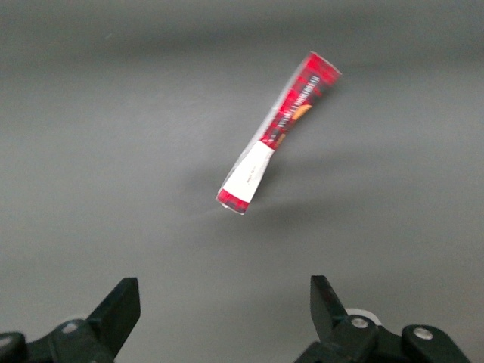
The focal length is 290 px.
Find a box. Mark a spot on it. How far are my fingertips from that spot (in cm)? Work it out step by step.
Where the fingertips would meet: pixel (222, 279), depth ~ 16.3 cm
Box: pixel (277, 134), depth ~ 34.8 cm
Forward = object depth - fingertip depth = 34.8 - 16.3 = 18.5 cm
Right of the fingertips ~ 5.1 cm
Down from the fingertips ~ -11.2 cm
Distance = sqrt(forward**2 + right**2 + down**2) = sqrt(18.5**2 + 5.1**2 + (-11.2)**2) = 22.2 cm
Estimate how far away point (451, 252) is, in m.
0.499
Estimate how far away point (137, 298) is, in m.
0.147
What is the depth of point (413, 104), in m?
0.449
